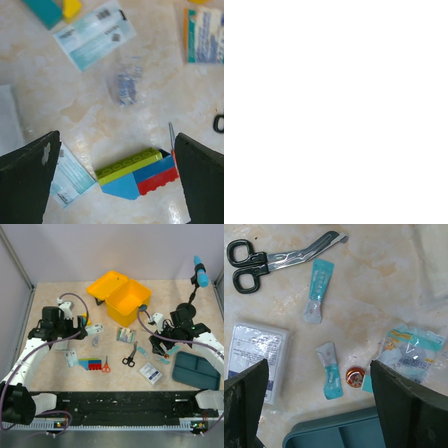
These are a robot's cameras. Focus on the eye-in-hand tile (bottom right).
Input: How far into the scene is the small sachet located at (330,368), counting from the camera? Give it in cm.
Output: 25.7 centimeters.
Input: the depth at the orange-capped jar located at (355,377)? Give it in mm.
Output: 255 millimeters.
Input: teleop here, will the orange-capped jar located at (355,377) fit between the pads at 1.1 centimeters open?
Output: No.
